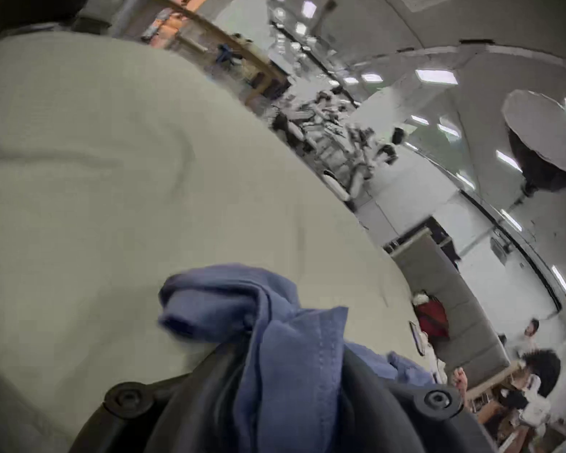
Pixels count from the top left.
Query: Find the depth of the point at [177, 268]. Answer in a sentence.
Result: The camera is 171 millimetres from the point at [177, 268].
Query: Does the point at [335, 241] or the point at [256, 220] sit farther from the camera? Tell me briefly.
Result: Looks like the point at [335, 241].
Query: Check whether the distance from the camera to the point at [370, 255] exceeds 690 millimetres.
Result: yep
Query: Could you estimate how far the point at [370, 180] is from the camera? Tell me briefly.
Result: Roughly 3700 millimetres.
Query: Camera-to-point at [435, 358] range? Tell me briefly.
Result: 693 millimetres from the camera.
